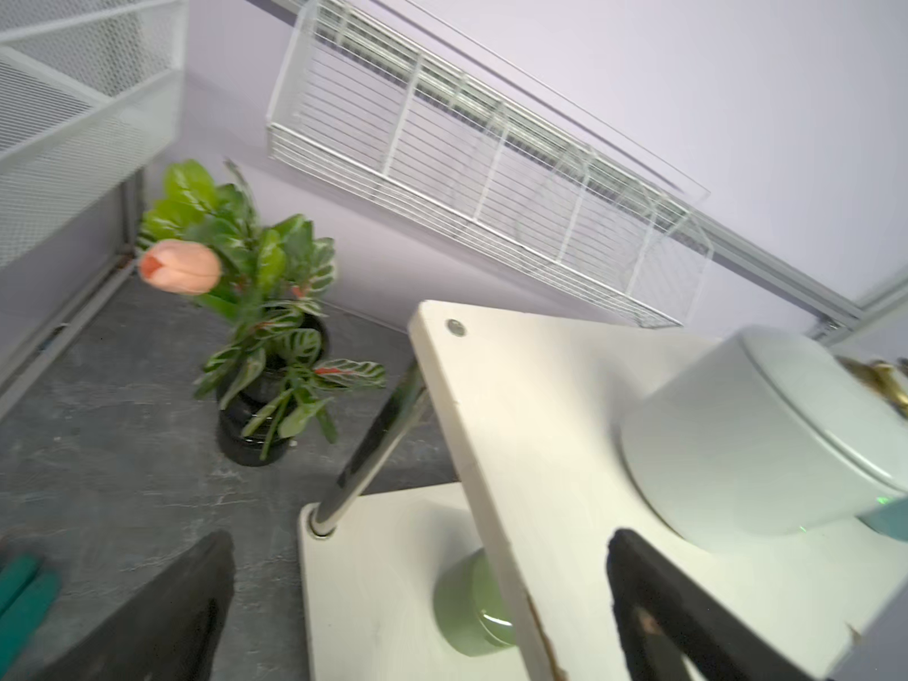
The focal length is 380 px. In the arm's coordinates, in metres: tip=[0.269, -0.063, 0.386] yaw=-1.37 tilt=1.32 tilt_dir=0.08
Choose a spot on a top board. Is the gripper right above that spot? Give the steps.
Top board: pixel (541, 413)
Going straight down, the gripper lands: below the picture
Gap right in the picture: about 0.085 m
Gap up in the picture: about 0.082 m
Picture right, in the arm's axes = (cos(yaw), sin(yaw)) = (cos(-1.37), sin(-1.37)) = (0.199, -0.980)
Picture up, in the arm's axes = (-sin(yaw), cos(yaw)) = (0.980, 0.199)
Move = gap right * picture right + gap up * picture up = 0.085 * (0.199, -0.980) + 0.082 * (0.980, 0.199) = (0.097, -0.067) m
New position = tip + move = (0.269, -0.063) + (0.097, -0.067) = (0.366, -0.130) m
Distance to move = sqrt(0.097^2 + (-0.067)^2) = 0.118 m
Lined up (within 0.02 m)? 0.118 >= 0.02, so no
